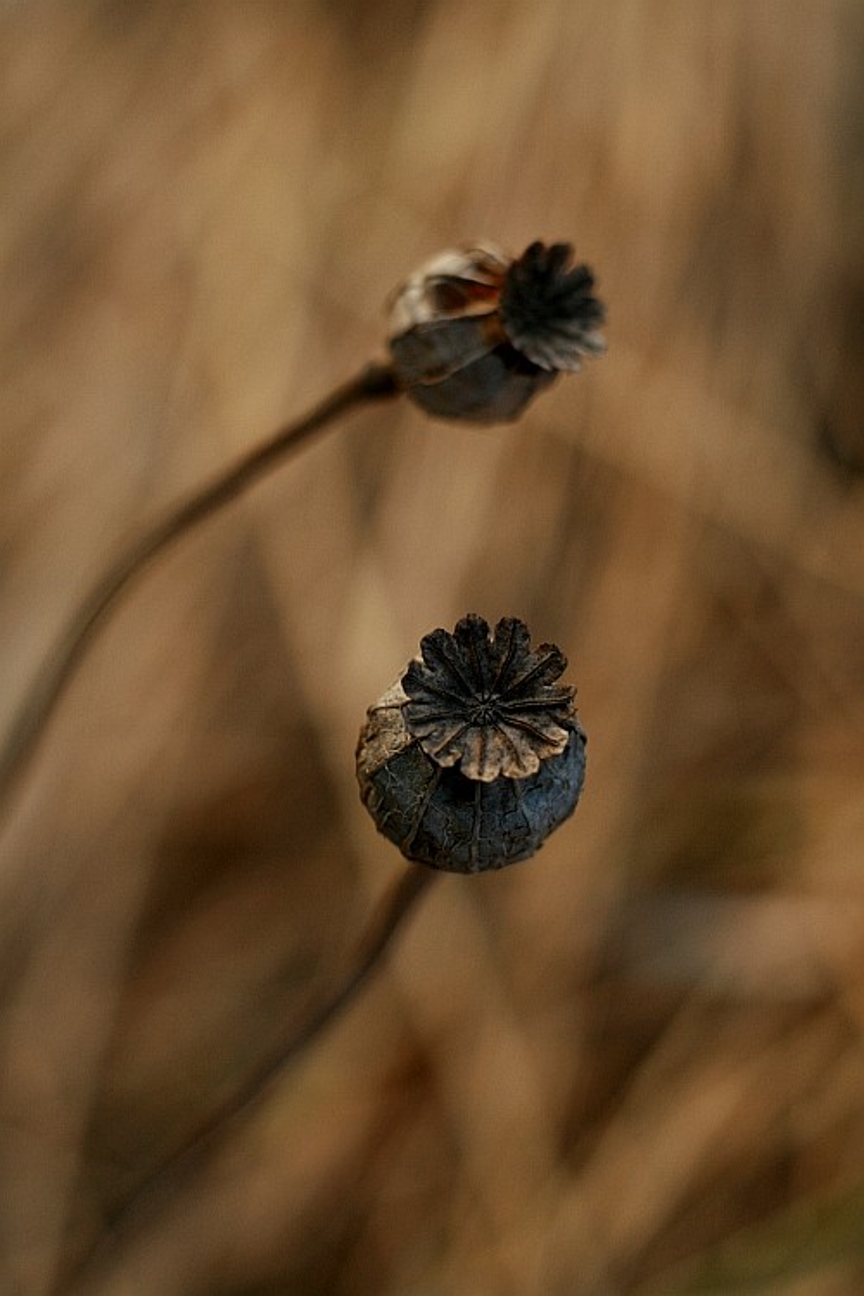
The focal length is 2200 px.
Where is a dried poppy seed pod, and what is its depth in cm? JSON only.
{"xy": [474, 749], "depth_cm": 19.0}
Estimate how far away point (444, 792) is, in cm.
19.4
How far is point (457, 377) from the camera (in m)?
0.221
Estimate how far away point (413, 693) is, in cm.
19.3
